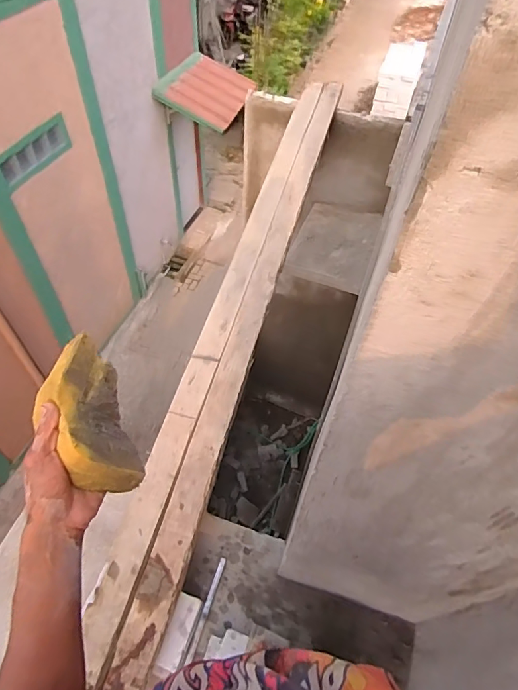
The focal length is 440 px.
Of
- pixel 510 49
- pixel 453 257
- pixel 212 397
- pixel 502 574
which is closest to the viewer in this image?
pixel 510 49

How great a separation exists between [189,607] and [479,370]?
53.92 inches

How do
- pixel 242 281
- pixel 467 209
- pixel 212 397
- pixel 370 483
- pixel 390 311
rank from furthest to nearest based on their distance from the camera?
pixel 242 281 → pixel 212 397 → pixel 370 483 → pixel 390 311 → pixel 467 209

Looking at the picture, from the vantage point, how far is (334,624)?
5.182 ft

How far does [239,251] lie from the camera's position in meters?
2.249

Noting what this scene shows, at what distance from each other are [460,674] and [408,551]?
0.389 m

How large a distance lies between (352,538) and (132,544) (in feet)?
2.493

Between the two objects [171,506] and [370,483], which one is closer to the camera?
[370,483]

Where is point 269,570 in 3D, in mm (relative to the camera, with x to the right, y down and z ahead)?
(42, 866, 1698)

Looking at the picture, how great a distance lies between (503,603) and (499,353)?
0.835 metres

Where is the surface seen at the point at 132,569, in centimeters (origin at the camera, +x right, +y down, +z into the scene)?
(-40.7, 72.2, 142.0)

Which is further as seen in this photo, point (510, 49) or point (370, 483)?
point (370, 483)

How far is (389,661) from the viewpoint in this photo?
149.7 cm

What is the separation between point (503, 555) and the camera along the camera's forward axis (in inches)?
35.57

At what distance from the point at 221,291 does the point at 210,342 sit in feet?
0.963

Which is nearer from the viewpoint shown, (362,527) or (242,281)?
(362,527)

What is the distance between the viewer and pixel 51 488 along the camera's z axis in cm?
40.8

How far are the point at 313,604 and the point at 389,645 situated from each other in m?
0.281

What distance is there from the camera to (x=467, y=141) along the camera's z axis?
0.338 meters

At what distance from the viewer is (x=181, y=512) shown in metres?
1.506

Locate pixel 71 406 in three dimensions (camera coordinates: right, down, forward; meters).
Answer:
(-0.189, 0.062, 0.446)

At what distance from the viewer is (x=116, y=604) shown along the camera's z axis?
1.397 m

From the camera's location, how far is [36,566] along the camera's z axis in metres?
0.401
